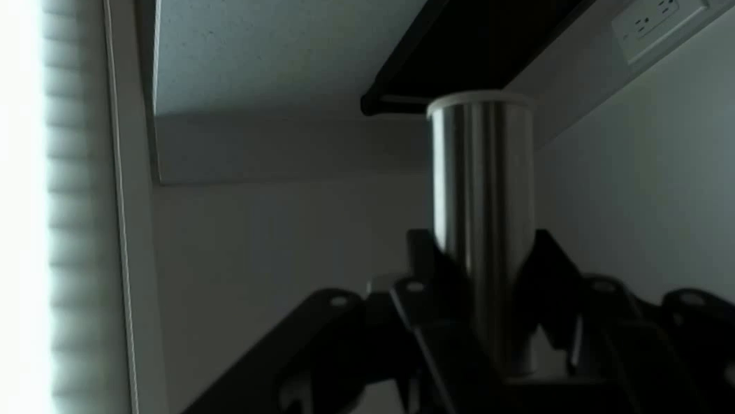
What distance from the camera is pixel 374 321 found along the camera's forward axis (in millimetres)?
120

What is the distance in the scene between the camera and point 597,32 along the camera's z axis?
76.3cm

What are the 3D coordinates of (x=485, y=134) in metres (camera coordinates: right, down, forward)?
(0.033, -0.020, 0.144)

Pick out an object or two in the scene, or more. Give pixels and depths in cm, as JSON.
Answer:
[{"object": "shiny silver cylindrical container", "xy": [482, 158], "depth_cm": 14.4}]

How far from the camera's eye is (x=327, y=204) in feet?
2.746

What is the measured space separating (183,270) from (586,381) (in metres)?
0.696

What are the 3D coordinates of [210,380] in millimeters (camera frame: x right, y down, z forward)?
(-208, 230, 689)

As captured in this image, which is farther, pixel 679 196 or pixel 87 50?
pixel 87 50

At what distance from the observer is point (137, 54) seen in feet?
2.550

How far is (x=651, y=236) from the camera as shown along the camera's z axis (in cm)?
74.1

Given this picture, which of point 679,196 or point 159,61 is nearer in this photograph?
point 159,61

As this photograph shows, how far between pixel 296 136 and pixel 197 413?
2.518ft

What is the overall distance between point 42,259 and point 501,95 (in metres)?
0.757

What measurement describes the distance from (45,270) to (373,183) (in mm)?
498

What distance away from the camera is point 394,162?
89.7 centimetres

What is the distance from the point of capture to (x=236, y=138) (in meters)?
0.790

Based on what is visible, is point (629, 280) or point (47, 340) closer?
point (47, 340)

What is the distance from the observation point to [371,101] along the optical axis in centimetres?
79.8
